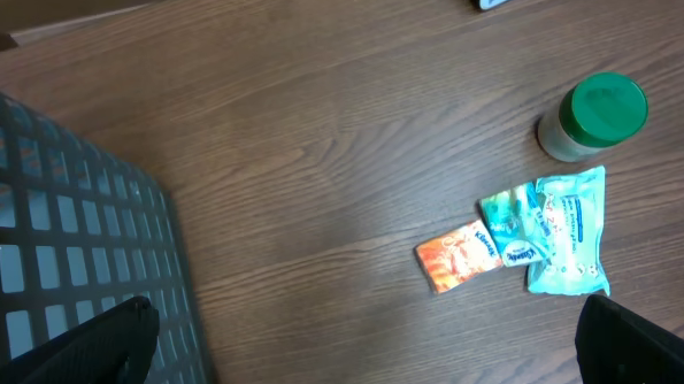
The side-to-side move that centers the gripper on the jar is 217 millimeters to the right.
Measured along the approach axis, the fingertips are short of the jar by 254 millimeters.
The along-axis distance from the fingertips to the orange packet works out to 235 millimeters.
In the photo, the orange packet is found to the right of the gripper.
